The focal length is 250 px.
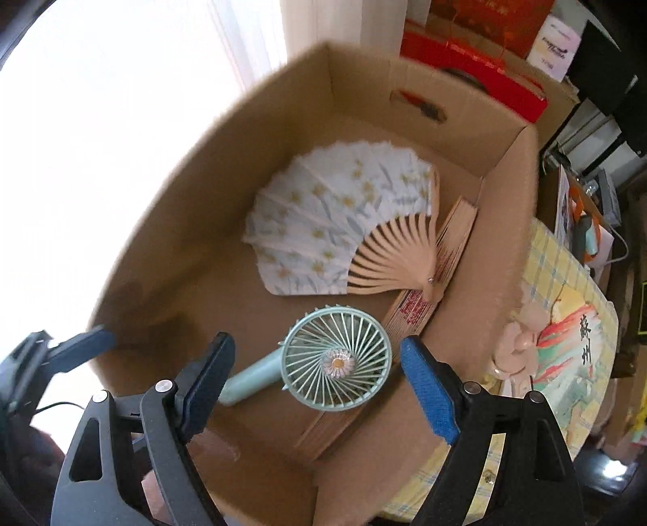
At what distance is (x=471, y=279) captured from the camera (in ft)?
0.53

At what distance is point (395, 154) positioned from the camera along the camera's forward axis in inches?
9.83

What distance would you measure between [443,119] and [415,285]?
18.2cm

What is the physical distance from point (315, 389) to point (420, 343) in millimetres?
98

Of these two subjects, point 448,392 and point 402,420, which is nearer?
point 448,392

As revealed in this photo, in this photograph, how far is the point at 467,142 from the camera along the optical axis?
0.689 ft

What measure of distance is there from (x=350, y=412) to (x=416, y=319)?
0.328 ft

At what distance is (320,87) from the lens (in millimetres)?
232

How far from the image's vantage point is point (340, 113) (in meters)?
0.28

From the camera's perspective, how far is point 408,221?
0.706 ft

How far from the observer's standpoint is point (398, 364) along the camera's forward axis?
194 millimetres

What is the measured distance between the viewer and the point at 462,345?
12.2cm

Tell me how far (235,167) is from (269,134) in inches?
1.95

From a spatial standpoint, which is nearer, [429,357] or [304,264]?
[429,357]

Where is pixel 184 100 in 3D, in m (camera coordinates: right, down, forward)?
(-0.150, -0.190, 0.204)

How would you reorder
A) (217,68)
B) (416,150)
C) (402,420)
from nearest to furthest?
(402,420) → (217,68) → (416,150)

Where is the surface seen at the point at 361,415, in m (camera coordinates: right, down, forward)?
(0.038, 0.129, 0.188)

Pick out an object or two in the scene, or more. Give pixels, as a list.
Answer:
- yellow checked cloth [547,265]
